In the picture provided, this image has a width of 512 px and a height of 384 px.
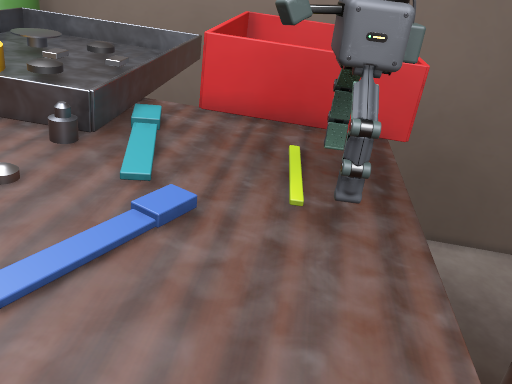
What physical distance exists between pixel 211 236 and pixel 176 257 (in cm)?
4.9

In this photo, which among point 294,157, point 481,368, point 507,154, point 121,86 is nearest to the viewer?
point 294,157

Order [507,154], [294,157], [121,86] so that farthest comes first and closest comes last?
[507,154] → [121,86] → [294,157]

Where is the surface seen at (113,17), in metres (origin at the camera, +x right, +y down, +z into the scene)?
(-0.552, -0.676, 1.789)

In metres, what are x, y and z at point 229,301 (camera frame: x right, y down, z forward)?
(-0.021, 0.087, 0.365)

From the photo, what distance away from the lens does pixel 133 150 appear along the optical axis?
0.585m

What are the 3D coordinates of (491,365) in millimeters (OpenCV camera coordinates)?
(705, 519, 1381)

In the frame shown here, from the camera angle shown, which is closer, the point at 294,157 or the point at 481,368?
the point at 294,157

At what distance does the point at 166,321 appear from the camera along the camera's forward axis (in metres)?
0.337

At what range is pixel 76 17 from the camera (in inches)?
47.12

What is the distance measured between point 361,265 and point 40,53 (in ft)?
2.883

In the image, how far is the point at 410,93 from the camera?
754 mm

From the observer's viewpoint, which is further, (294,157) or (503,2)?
(503,2)

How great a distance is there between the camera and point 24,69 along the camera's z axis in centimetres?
86.7

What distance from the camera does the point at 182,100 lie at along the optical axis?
189.5 centimetres

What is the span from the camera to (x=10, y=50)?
987mm

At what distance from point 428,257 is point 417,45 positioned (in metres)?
0.208

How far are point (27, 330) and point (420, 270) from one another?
1.107 feet

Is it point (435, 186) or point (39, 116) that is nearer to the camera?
point (39, 116)

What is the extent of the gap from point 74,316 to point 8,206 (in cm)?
17.9

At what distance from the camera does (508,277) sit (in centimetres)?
182.9

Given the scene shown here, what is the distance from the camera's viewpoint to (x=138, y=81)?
78.4cm

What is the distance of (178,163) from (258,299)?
27.1 cm
